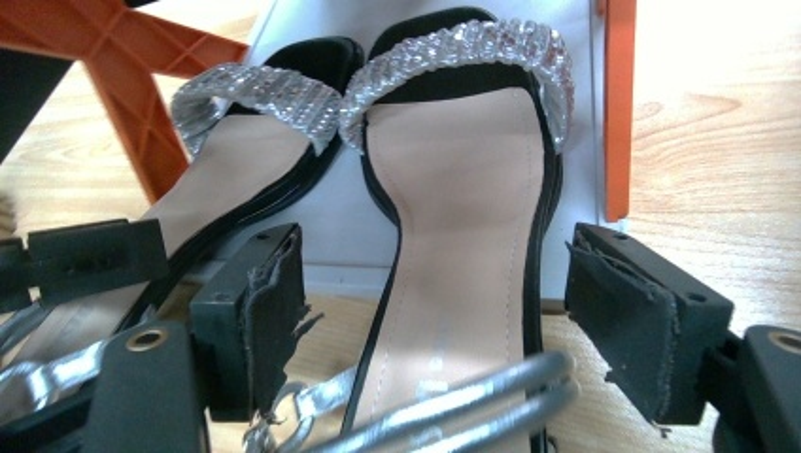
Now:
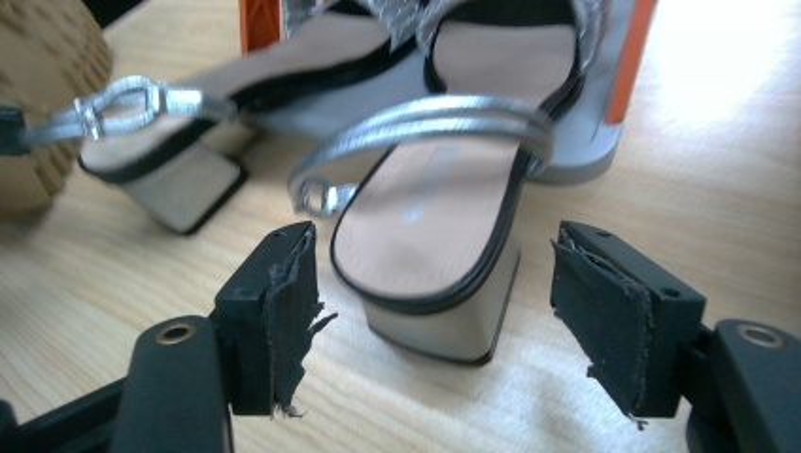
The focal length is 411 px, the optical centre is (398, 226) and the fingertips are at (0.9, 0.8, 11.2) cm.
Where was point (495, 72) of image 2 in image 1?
[454, 174]
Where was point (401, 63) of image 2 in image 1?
[334, 163]
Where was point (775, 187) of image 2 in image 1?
out of view
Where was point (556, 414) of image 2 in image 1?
out of view
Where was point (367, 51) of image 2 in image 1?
[290, 167]
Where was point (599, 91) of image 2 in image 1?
[584, 166]
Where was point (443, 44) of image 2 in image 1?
[376, 140]
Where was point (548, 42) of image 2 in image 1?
[503, 115]
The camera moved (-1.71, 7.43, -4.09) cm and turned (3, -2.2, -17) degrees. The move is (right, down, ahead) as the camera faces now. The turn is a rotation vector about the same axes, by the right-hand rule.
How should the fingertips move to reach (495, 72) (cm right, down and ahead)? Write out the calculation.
Match in image 1: (454, 174)
Lens distortion: small
With the camera's turn undone = (454, 174) rotated by (-3, 2.2, 17) degrees = (479, 216)
Disparity in y = 216 - 72 = 144 px
Pixels from centre = 216 - 226 = -10 px
Depth = (focal length * move down - pixels from centre * move ahead) / disparity = (411 * 7.43 - (-10) * (-4.09)) / 144 = (3053.73 - 40.9) / 144 = 3012.83 / 144 = 20.9 cm
Right of the camera = (x - centre x) * depth / focal length = (495 - 398) * 20.9 / 411 = 4.9 cm
Down from the camera = (y - centre y) * depth / focal length = (72 - 226) * 20.9 / 411 = -7.8 cm
Offset = (right, down, depth) - fingertips = (4.9, -7.8, 20.9) - (0.9, 0.8, 11.2) = (4.0, -8.6, 9.7) cm
Would the fingertips close on that exact spot? no
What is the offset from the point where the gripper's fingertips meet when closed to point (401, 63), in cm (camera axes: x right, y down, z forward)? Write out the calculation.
Match in image 1: (334, 163)
Lens distortion: small
With the camera's turn undone = (334, 163) rotated by (-3, 2.2, 17) degrees = (368, 171)
Disparity in y = 171 - 63 = 108 px
Pixels from centre = 171 - 226 = -55 px
Depth = (focal length * move down - pixels from centre * move ahead) / disparity = (411 * 7.43 - (-55) * (-4.09)) / 108 = (3053.73 - 224.95) / 108 = 2828.78 / 108 = 26.2 cm
Right of the camera = (x - centre x) * depth / focal length = (401 - 398) * 26.2 / 411 = 0.2 cm
Down from the camera = (y - centre y) * depth / focal length = (63 - 226) * 26.2 / 411 = -10.4 cm
Offset = (right, down, depth) - fingertips = (0.2, -10.4, 26.2) - (0.9, 0.8, 11.2) = (-0.7, -11.2, 15.0) cm
Would the fingertips close on that exact spot? no
